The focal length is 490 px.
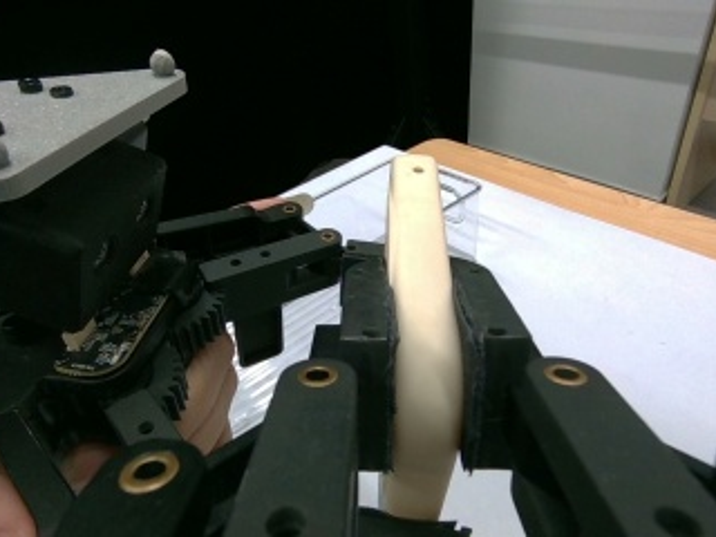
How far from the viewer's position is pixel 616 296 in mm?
365

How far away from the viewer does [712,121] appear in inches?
49.28

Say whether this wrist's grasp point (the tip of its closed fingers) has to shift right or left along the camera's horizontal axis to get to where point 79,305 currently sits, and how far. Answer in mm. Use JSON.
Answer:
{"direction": "left", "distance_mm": 78}

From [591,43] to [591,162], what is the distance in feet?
1.161

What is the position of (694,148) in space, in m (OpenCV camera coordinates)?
(0.946, -0.336, 1.324)

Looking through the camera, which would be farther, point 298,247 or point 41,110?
point 298,247

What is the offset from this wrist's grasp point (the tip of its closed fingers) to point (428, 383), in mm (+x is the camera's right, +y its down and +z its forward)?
(0, 13, -31)

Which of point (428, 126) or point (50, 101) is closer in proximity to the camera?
point (50, 101)

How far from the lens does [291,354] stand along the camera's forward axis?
0.357m

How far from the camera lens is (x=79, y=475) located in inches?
4.47

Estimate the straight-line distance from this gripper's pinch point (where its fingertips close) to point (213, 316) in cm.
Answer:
6.6

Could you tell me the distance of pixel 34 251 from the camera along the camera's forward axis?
105mm

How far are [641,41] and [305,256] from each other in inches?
57.25

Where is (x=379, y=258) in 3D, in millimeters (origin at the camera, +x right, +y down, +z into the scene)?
(7, -3, 153)

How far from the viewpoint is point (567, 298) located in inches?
14.61

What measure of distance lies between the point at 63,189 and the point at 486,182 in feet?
1.577

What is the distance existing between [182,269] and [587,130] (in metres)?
1.590

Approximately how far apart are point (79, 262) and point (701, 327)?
14.77 inches

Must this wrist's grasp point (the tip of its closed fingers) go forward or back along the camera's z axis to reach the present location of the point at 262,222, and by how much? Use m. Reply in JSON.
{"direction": "forward", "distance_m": 0.071}

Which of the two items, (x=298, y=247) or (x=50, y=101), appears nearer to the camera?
(x=50, y=101)

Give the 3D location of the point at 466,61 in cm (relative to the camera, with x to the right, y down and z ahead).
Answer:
(33.0, -62.6, 145.5)

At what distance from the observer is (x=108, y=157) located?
0.130m

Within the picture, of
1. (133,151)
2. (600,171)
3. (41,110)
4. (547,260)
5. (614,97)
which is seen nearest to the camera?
(41,110)

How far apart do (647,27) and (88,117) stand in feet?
4.915

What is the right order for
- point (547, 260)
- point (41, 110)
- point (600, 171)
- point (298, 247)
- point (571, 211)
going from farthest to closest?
point (600, 171)
point (571, 211)
point (547, 260)
point (298, 247)
point (41, 110)

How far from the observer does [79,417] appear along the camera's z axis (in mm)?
118

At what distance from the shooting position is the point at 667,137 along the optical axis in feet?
4.319
